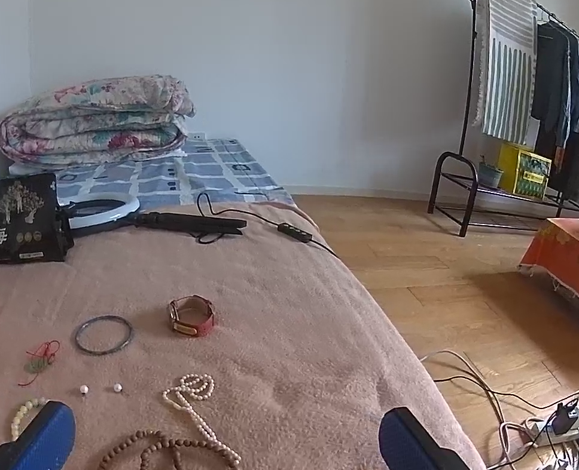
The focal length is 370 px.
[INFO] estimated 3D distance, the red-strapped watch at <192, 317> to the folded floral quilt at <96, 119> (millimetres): 1072
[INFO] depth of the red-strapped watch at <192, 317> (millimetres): 426
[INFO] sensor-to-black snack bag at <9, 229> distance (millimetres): 496
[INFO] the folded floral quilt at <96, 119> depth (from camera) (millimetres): 1160
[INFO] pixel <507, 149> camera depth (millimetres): 1847
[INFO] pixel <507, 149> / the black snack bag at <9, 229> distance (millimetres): 2271
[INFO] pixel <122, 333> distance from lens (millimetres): 385
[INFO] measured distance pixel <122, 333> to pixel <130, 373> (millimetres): 68
